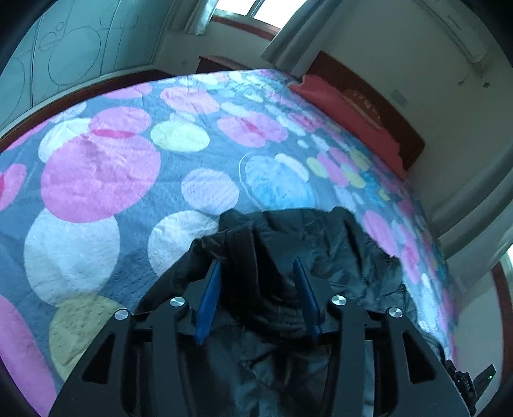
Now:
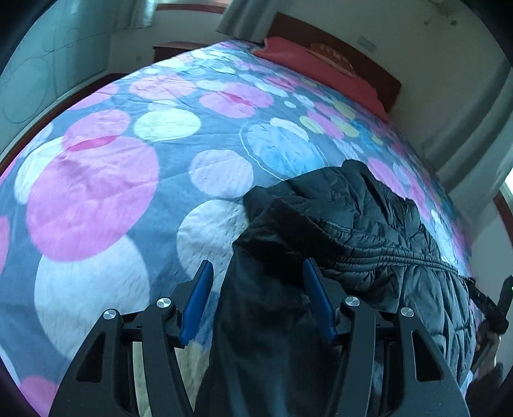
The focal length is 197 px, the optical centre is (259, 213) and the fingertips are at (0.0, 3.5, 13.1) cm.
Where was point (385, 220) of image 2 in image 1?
[358, 271]
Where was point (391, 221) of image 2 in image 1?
[365, 274]
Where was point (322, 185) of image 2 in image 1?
[297, 224]
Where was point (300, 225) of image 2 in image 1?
[256, 251]
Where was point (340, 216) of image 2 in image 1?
[302, 254]
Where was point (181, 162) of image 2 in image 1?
[178, 172]
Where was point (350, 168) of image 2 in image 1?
[334, 215]
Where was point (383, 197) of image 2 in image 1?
[362, 249]
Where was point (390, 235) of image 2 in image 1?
[355, 286]
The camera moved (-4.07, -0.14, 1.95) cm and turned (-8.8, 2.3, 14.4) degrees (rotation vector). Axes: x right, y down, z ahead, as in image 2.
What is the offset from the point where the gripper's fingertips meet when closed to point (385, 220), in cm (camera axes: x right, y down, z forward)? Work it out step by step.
Match in image 1: (358, 271)
Lens distortion: too large to triangulate
Estimated depth ~ 23.4 cm
Right of the camera ~ 17.6 cm
Down from the camera ~ 0.9 cm
From the fingertips = (right, down, depth) - fingertips = (17.6, 0.9, 23.4) - (0.0, 3.5, 13.1) = (17.6, -2.6, 10.3) cm
Between the fingers? no
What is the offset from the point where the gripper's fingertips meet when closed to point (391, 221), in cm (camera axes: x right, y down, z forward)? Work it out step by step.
Match in image 1: (365, 274)
Lens distortion: too large to triangulate
Estimated depth ~ 24.3 cm
Right of the camera ~ 19.5 cm
Down from the camera ~ 1.2 cm
From the fingertips = (right, down, depth) - fingertips = (19.5, 1.2, 24.3) - (0.0, 3.5, 13.1) = (19.5, -2.3, 11.2) cm
Between the fingers? no
